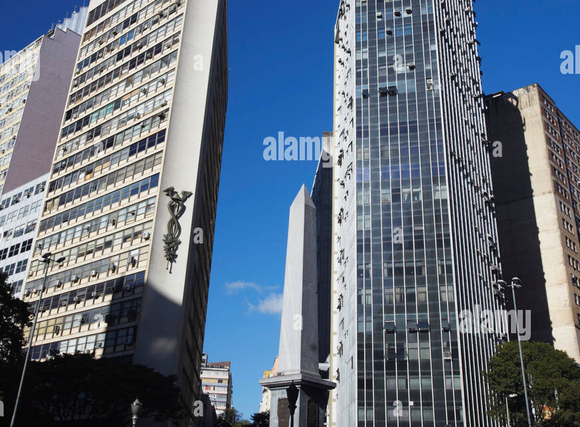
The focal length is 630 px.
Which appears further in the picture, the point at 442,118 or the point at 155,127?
the point at 442,118

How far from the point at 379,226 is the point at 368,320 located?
10.6 metres

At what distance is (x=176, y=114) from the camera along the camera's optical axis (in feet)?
178

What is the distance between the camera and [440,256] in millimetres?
66978

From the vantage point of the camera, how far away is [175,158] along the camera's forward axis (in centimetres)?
5257

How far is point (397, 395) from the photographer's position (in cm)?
6186

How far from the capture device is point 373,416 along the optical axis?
6137 centimetres

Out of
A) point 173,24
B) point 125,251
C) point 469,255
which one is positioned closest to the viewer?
point 125,251

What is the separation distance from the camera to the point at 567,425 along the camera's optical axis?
172ft

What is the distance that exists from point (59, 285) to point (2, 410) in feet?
59.4

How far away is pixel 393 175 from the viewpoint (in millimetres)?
71954

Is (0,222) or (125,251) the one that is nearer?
(125,251)

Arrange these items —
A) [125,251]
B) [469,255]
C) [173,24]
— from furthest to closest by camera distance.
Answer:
[469,255], [173,24], [125,251]

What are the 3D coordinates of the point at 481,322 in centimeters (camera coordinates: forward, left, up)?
(6709, -2041, -1154)

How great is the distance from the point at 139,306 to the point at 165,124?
16223 millimetres

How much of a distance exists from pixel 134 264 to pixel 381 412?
28.8 m

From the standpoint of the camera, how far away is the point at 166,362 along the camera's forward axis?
44.9 metres

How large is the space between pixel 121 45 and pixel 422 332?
42.5 m

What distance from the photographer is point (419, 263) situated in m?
67.1

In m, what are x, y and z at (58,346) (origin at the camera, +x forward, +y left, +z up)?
(49.72, 18.03, -10.35)

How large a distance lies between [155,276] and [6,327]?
12210mm

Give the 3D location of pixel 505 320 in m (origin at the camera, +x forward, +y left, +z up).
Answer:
(73.08, -25.10, -12.42)
